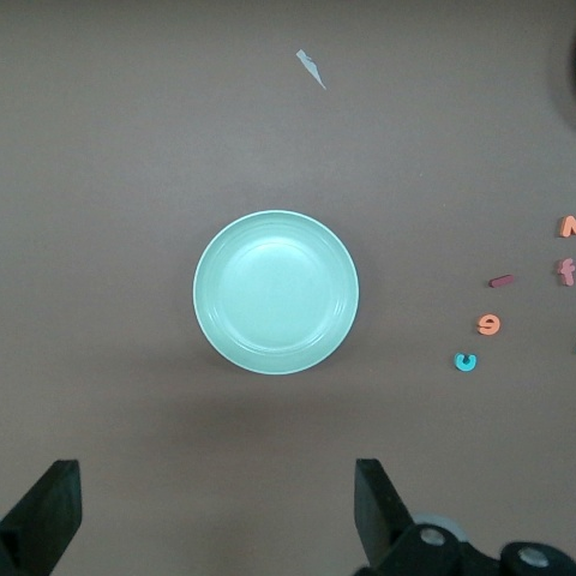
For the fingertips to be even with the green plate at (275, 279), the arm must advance 41 centimeters.
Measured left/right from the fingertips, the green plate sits 4 centimeters right.
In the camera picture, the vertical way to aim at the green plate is up.
